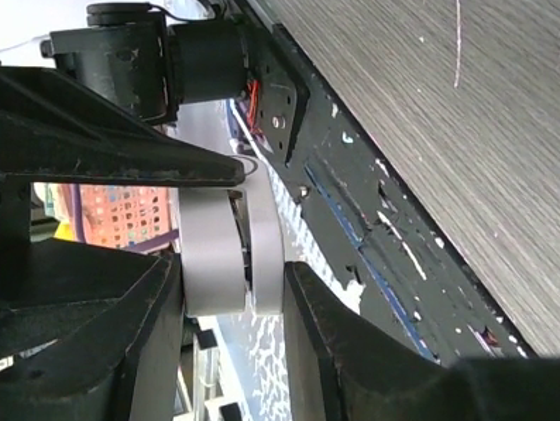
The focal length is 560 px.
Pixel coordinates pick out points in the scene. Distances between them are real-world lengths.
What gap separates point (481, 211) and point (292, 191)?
0.195 metres

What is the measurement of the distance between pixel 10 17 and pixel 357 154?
1.733ft

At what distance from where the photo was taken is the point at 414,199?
287 mm

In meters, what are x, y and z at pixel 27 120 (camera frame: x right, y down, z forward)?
(-0.062, -0.022, 0.132)

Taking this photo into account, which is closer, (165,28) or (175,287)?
(175,287)

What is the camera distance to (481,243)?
0.244m

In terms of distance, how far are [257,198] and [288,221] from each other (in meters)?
0.288

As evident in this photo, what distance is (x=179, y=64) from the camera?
40.7cm

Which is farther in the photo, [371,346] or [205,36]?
[205,36]

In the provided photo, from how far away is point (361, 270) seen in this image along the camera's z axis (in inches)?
13.43

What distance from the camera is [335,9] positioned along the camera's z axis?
12.63 inches

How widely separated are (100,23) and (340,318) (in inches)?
13.51

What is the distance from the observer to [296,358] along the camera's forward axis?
0.082 metres

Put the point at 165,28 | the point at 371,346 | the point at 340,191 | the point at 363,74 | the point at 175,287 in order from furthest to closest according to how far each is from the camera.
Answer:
the point at 165,28 > the point at 340,191 > the point at 363,74 > the point at 175,287 > the point at 371,346

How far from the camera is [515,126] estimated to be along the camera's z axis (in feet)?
0.703

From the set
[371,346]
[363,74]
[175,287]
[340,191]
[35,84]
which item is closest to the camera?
[371,346]

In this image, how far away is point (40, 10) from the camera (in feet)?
2.152

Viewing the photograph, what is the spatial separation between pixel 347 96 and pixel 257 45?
4.64 inches

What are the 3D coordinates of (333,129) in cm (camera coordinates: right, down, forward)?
(3.3, -5.1, 34.8)

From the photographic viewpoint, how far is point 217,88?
0.429 meters

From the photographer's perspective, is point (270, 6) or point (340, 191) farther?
point (270, 6)

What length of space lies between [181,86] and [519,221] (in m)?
0.274

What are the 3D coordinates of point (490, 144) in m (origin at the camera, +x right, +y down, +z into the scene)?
(0.084, -0.027, 0.228)
